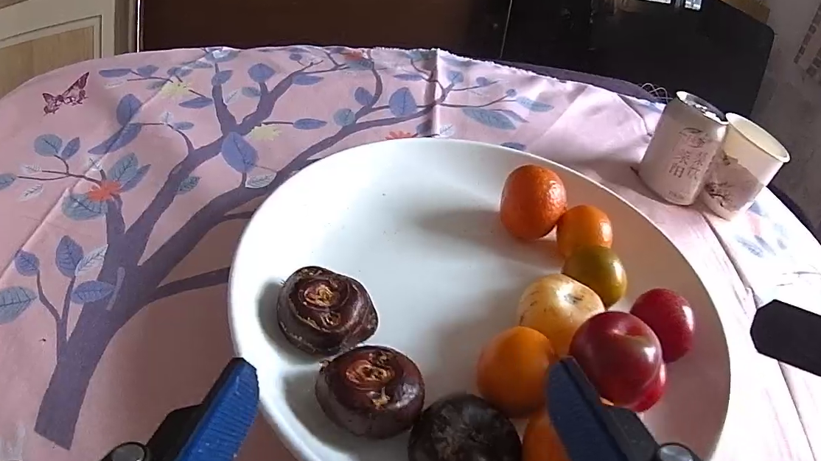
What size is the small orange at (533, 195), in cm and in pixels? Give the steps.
Actual size ≈ 4.4 cm
Opposite edges: (533, 165), (533, 239)
Apparent size = 239 − 165 = 74 px
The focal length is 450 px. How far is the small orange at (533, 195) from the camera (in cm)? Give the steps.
Distance from the camera = focal length × actual size / apparent size = 450 × 4.4 / 74 = 26.8 cm
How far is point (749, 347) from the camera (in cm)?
23.8
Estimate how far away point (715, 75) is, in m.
1.063
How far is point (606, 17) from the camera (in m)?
0.947
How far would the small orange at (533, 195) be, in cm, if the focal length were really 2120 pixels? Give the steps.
Distance from the camera = focal length × actual size / apparent size = 2120 × 4.4 / 74 = 126.1 cm
